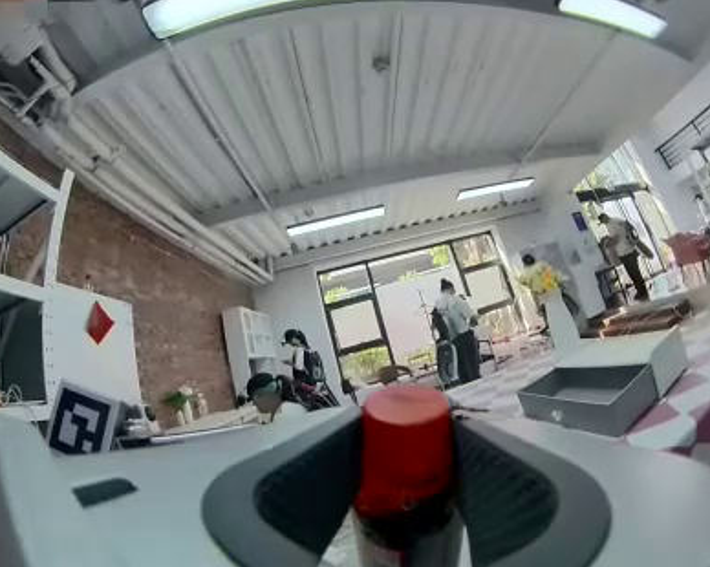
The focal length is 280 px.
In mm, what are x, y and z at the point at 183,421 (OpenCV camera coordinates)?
(-1582, 1243, 2256)

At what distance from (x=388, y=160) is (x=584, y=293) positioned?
14.351ft

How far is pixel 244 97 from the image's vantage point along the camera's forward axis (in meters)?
1.854

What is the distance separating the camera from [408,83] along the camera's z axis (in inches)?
77.43

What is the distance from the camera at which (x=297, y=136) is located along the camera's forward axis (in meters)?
2.394

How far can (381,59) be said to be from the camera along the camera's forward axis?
171.5cm

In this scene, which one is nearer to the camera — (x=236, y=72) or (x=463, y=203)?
(x=236, y=72)

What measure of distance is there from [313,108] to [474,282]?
3893mm

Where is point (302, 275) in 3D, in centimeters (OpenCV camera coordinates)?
(-93.9, -14.4, 500.1)

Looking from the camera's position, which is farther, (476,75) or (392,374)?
(392,374)

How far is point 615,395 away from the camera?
0.360 meters

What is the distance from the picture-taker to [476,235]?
482.5cm

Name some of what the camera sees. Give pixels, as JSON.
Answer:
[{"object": "bottle", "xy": [408, 511]}, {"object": "box", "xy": [610, 397]}]

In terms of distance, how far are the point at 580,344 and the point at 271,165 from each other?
9.616ft

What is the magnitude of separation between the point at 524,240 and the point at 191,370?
5591mm

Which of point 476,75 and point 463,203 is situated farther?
point 463,203

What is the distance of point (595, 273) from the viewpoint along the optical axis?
4.141m

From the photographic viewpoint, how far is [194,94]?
1514 millimetres
